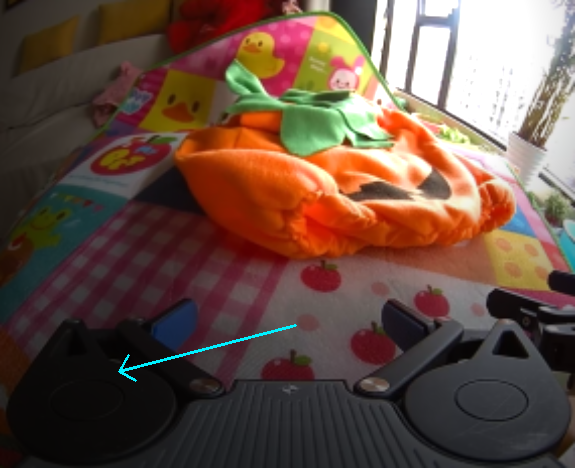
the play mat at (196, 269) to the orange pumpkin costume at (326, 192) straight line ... 11.0 centimeters
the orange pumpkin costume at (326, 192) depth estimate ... 18.2 centimeters
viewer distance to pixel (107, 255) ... 21.2 centimeters
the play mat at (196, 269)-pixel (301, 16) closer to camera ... The play mat at (196, 269)
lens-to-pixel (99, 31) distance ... 91.7 centimeters
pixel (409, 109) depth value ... 271.2 centimeters
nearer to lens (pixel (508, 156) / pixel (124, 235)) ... Pixel (124, 235)
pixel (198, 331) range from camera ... 16.7 centimeters
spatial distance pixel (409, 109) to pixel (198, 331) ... 321.7 centimeters
